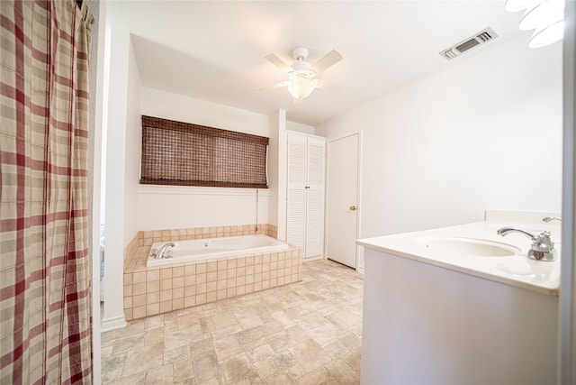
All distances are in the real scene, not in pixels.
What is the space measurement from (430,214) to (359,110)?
5.72 ft

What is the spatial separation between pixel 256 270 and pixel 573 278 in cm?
225

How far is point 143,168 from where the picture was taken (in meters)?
2.43

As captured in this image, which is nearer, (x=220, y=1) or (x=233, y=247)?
(x=220, y=1)

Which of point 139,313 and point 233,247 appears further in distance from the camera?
point 233,247

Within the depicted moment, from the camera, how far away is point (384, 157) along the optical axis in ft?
8.45

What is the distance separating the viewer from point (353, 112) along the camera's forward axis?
3039 mm

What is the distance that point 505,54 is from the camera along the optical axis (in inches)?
64.3

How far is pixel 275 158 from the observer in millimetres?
3168

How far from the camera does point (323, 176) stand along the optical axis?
11.6 feet

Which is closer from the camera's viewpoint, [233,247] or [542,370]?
[542,370]

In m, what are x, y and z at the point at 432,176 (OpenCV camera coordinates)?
(1.56, -0.17, 2.10)

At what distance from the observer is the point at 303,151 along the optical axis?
333 cm

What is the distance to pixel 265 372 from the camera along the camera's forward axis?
4.03ft

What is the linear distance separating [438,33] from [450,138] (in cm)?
93

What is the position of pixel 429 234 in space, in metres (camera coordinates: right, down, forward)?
(0.84, 0.25, 1.16)

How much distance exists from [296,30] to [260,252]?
7.32 feet

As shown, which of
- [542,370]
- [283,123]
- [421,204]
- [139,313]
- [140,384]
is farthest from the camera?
[283,123]

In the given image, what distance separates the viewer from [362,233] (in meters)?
2.84

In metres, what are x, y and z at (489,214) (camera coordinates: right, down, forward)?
(1.75, 0.19, 1.69)

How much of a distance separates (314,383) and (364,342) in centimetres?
51

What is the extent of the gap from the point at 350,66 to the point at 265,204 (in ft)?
7.57

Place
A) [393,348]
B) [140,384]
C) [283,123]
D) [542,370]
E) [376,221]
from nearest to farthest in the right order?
[542,370] → [393,348] → [140,384] → [376,221] → [283,123]
